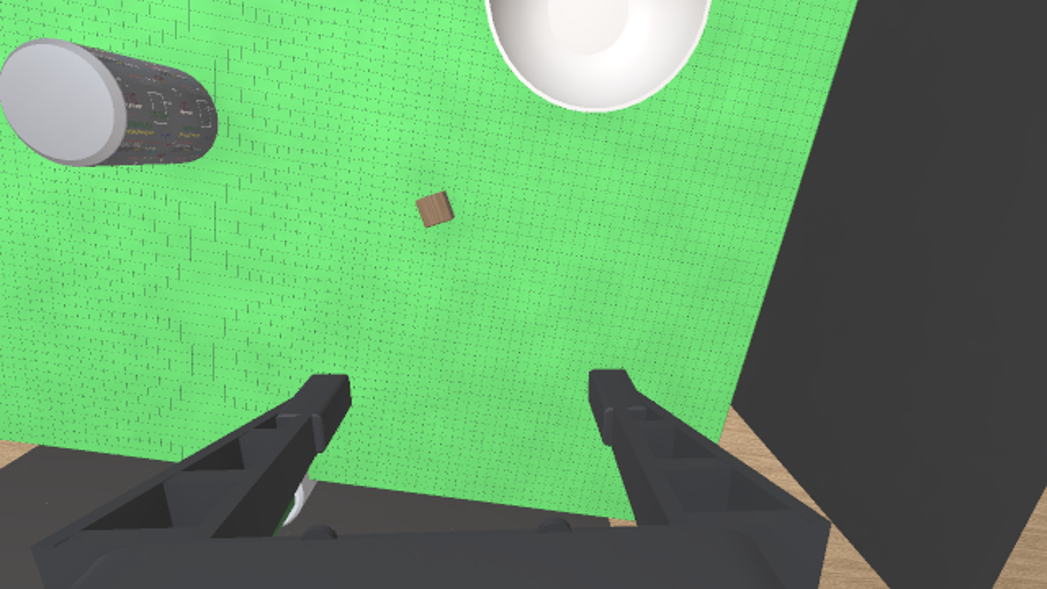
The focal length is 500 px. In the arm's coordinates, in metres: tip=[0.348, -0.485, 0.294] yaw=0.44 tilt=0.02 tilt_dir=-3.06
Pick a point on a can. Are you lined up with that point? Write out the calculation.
Can: at (103, 107)
Spot straight below the gripper: (496, 229)
Offset right in the image ≈ -0.234 m
Offset up in the image ≈ 0.092 m
Image right, in the arm's axes = (cos(yaw), sin(yaw)) = (cos(0.44), sin(0.44)) = (0.905, 0.426)
Image up, in the arm's axes = (-sin(yaw), cos(yaw)) = (-0.426, 0.905)
Move = offset right × image right + offset up × image up = -0.234 × (0.905, 0.426) + 0.092 × (-0.426, 0.905) = (-0.251, -0.016) m
New position = tip + move = (0.348, -0.485) + (-0.251, -0.016) = (0.097, -0.501) m
Distance to move = √((-0.251)² + (-0.016)²) = 0.252 m
Lined up (within 0.02 m)? 0.252 ≥ 0.02, so no
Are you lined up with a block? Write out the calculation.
Block: at (435, 208)
Spot straight below the gripper: (496, 229)
Offset right in the image ≈ -0.050 m
Offset up in the image ≈ 0.021 m
Image right, in the arm's axes = (cos(yaw), sin(yaw)) = (cos(0.44), sin(0.44)) = (0.905, 0.426)
Image up, in the arm's axes = (-sin(yaw), cos(yaw)) = (-0.426, 0.905)
Move = offset right × image right + offset up × image up = -0.050 × (0.905, 0.426) + 0.021 × (-0.426, 0.905) = (-0.054, -0.002) m
New position = tip + move = (0.348, -0.485) + (-0.054, -0.002) = (0.294, -0.487) m
Distance to move = √((-0.054)² + (-0.002)²) = 0.054 m
Lined up (within 0.02 m)? 0.054 ≥ 0.02, so no
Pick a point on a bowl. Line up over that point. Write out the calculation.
Bowl: at (596, 46)
Spot straight below the gripper: (496, 229)
Offset right in the image ≈ 0.082 m
Offset up in the image ≈ 0.146 m
Image right, in the arm's axes = (cos(yaw), sin(yaw)) = (cos(0.44), sin(0.44)) = (0.905, 0.426)
Image up, in the arm's axes = (-sin(yaw), cos(yaw)) = (-0.426, 0.905)
Move = offset right × image right + offset up × image up = 0.082 × (0.905, 0.426) + 0.146 × (-0.426, 0.905) = (0.012, 0.167) m
New position = tip + move = (0.348, -0.485) + (0.012, 0.167) = (0.360, -0.318) m
Distance to move = √(0.012² + 0.167²) = 0.167 m
Lined up before the move (within 0.02 m)? 0.167 ≥ 0.02, so no
